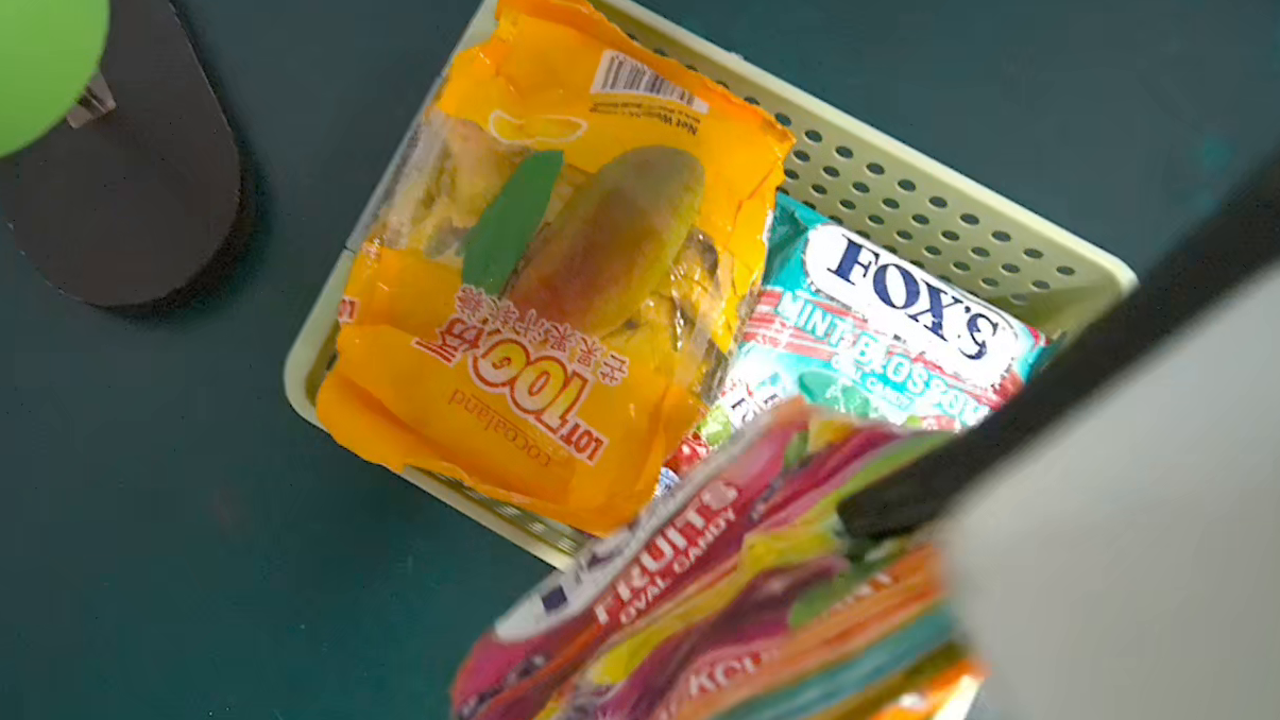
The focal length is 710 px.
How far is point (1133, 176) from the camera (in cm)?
37.2
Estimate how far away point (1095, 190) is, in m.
0.372
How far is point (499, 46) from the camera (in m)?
0.264
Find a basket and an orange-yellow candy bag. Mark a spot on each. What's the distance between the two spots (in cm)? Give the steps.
Basket: pixel (858, 176), depth: about 30.9 cm
Orange-yellow candy bag: pixel (561, 260), depth: about 25.4 cm
Offset across the image: about 13.6 cm
Depth offset = 30.9 - 25.4 = 5.5 cm
Straight-line distance = sqrt(offset across the image^2 + depth offset^2) = sqrt(13.6^2 + 5.5^2) = 14.7 cm
